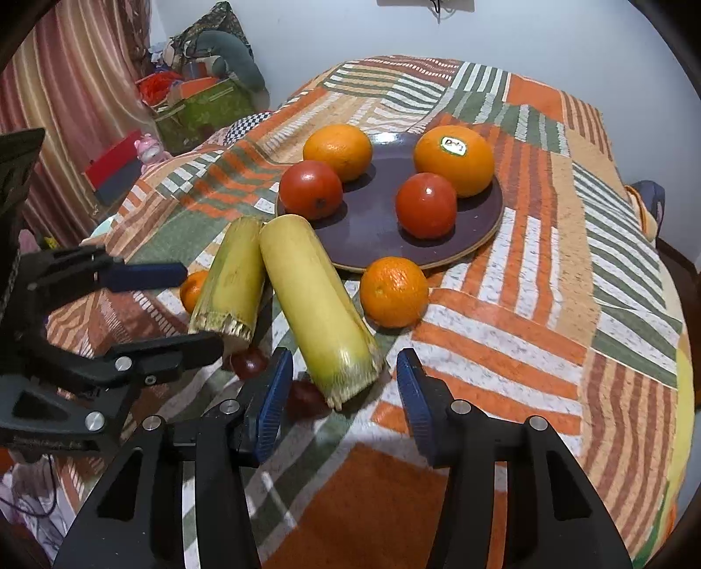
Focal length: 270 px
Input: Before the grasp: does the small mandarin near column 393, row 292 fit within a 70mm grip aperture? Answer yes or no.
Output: Yes
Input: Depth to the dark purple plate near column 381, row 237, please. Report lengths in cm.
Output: 20cm
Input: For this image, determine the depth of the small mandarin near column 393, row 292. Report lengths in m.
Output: 0.13m
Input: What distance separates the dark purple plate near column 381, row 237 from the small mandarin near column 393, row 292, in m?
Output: 0.08m
